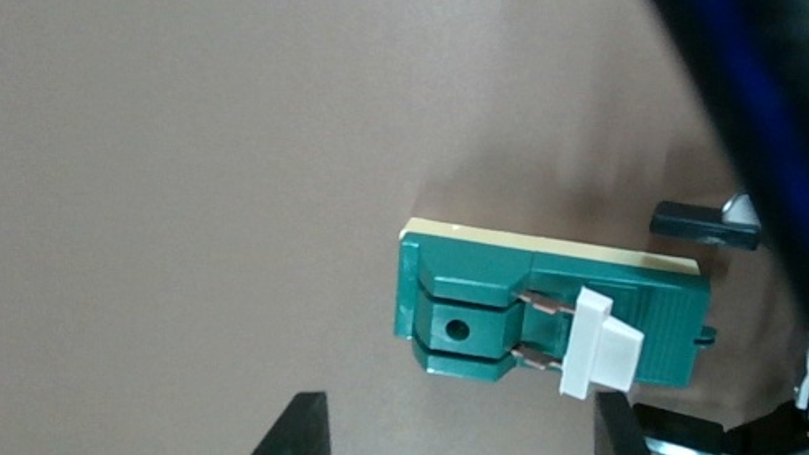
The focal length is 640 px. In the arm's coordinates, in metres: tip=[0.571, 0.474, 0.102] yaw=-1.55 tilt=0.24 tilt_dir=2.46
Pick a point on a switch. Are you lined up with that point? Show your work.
Switch: pixel (549, 323)
Spot straight below the gripper: (496, 312)
Gap right in the image: about 0.017 m
Gap up in the image: about -0.011 m
Image right, in the arm's axes = (cos(yaw), sin(yaw)) = (cos(-1.55), sin(-1.55)) = (0.021, -1.000)
Image up, in the arm's axes = (-sin(yaw), cos(yaw)) = (1.000, 0.021)
Move = gap right * image right + gap up * image up = 0.017 * (0.021, -1.000) + (-0.011) * (1.000, 0.021) = (-0.011, -0.017) m
New position = tip + move = (0.571, 0.474) + (-0.011, -0.017) = (0.560, 0.457) m
Distance to move = sqrt((-0.011)^2 + (-0.017)^2) = 0.02025 m
Lined up (within 0.02 m)? 0.02025 >= 0.02, so no
